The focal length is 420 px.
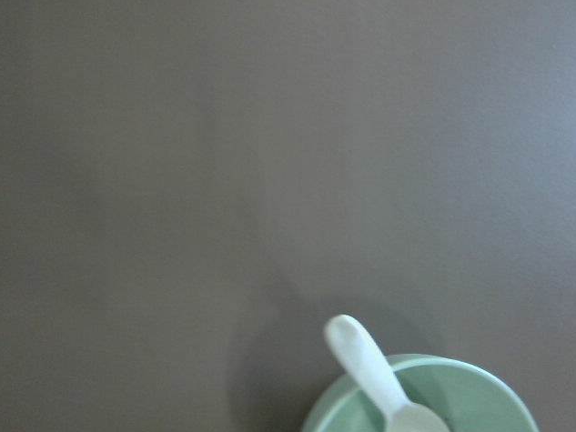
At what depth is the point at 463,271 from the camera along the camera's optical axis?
26.5cm

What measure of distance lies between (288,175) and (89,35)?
5.08 inches

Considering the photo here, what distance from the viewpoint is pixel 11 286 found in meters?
0.214

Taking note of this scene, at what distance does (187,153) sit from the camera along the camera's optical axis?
0.762ft

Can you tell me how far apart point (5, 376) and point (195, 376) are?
0.094 meters

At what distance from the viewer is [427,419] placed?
0.227 meters

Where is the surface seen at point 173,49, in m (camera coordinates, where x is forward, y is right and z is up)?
(0.231, -0.063, 0.091)

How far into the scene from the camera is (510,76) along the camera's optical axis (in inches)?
10.81

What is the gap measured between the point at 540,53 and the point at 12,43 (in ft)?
1.037

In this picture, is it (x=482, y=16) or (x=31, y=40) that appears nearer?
(x=31, y=40)

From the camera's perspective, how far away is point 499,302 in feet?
0.886

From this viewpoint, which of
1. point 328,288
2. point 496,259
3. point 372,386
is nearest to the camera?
point 372,386

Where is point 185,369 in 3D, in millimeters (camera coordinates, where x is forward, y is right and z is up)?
(230, -56, -84)

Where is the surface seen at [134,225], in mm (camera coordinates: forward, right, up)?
(226, -82, -5)

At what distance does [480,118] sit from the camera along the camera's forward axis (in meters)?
0.269

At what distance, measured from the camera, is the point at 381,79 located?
25.6 cm

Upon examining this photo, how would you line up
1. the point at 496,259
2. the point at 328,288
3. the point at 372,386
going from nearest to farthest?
the point at 372,386, the point at 328,288, the point at 496,259

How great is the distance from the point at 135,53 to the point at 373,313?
0.199 metres

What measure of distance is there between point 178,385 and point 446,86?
23.7cm

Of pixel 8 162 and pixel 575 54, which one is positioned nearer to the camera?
pixel 8 162

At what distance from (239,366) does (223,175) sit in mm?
108

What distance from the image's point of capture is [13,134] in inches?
8.49

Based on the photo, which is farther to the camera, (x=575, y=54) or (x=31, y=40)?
(x=575, y=54)
